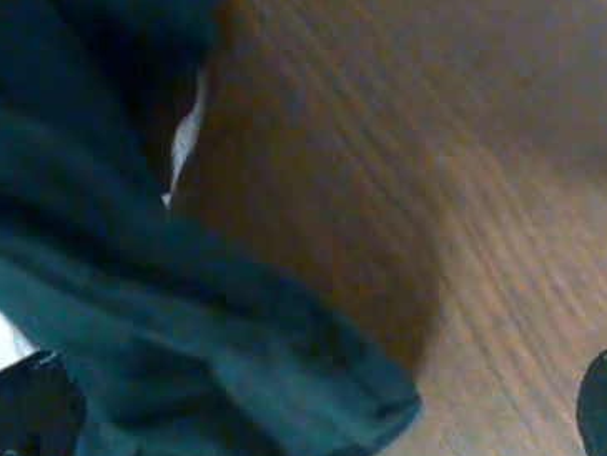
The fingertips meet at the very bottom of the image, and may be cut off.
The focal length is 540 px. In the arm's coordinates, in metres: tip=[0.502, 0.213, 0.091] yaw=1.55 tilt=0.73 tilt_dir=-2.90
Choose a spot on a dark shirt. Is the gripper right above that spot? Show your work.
Dark shirt: at (217, 358)
Where the gripper would land: (391, 417)
Offset right in the picture: about -0.056 m
Offset up in the picture: about 0.019 m
Picture right, in the arm's axes = (cos(yaw), sin(yaw)) = (cos(1.55), sin(1.55)) = (0.021, 1.000)
Picture up, in the arm's axes = (-sin(yaw), cos(yaw)) = (-1.000, 0.021)
Move = offset right * picture right + offset up * picture up = -0.056 * (0.021, 1.000) + 0.019 * (-1.000, 0.021) = (-0.020, -0.056) m
Goal = tip + move = (0.502, 0.213) + (-0.020, -0.056) = (0.482, 0.157) m
Length of the move = sqrt((-0.020)^2 + (-0.056)^2) = 0.059 m
Lined up (within 0.02 m)? 0.059 >= 0.02, so no
